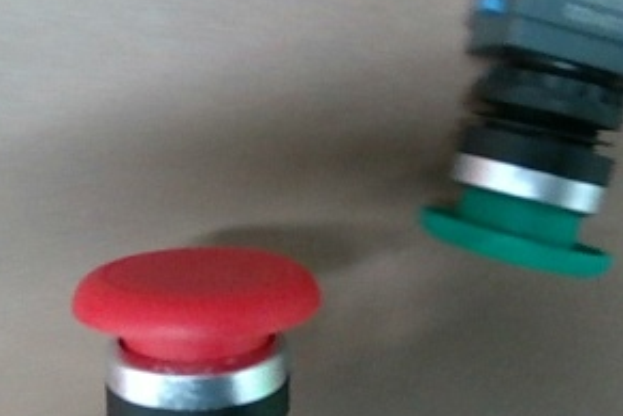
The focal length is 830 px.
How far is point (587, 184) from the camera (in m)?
0.157
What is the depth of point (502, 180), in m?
0.157
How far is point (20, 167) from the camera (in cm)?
17.9
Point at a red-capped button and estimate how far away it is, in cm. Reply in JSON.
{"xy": [197, 333], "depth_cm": 12.0}
